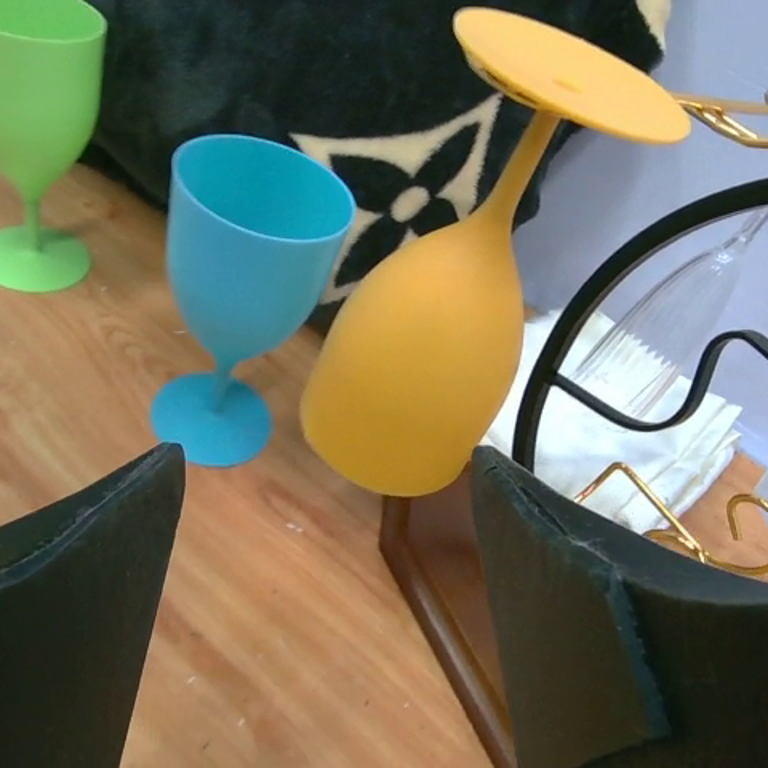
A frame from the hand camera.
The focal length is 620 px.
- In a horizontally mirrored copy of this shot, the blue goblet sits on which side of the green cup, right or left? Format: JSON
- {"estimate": "left"}
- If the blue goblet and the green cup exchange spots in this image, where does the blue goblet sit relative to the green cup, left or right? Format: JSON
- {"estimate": "left"}
